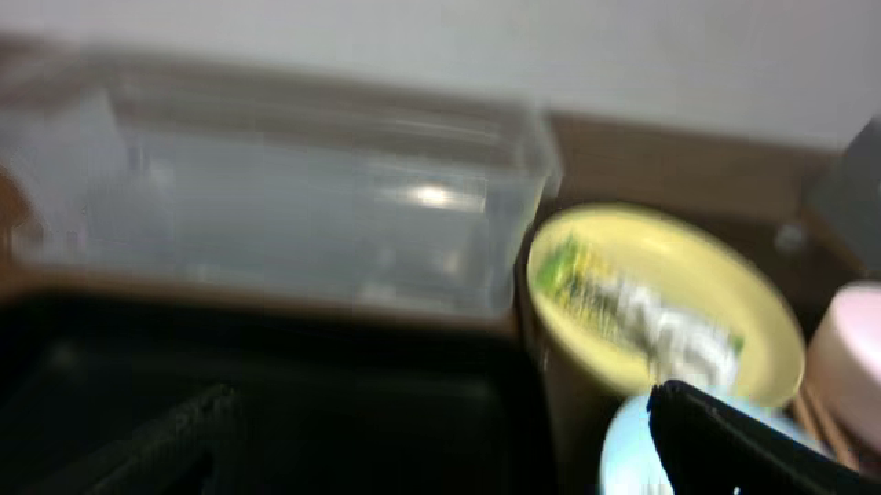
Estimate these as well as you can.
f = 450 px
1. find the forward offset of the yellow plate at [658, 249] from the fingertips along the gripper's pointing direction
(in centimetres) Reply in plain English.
The axial distance from the jaws to the yellow plate is 25.7 cm.
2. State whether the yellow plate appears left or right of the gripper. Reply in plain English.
Relative to my fingers, the yellow plate is on my right.
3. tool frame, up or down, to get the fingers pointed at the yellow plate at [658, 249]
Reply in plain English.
In the end effector's frame, pointing straight at the yellow plate at [658, 249] requires the gripper to move down.
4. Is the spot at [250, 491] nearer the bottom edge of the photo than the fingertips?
Yes.
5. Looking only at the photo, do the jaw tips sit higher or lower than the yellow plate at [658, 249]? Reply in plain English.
In the photo, the jaw tips appear lower than the yellow plate at [658, 249].
